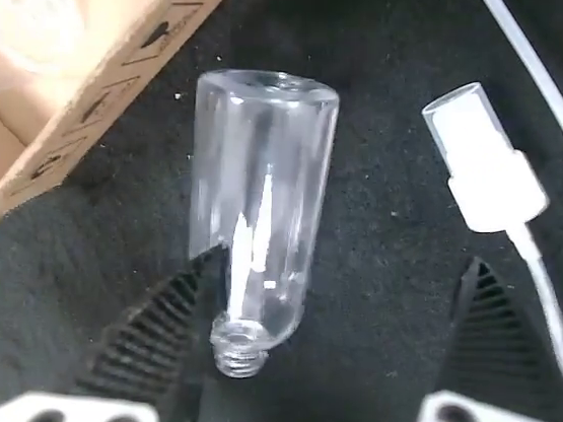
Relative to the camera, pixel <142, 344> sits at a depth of 3.7 inches.
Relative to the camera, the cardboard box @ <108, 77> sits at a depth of 4.9 inches.
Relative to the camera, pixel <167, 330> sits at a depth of 3.9 inches.
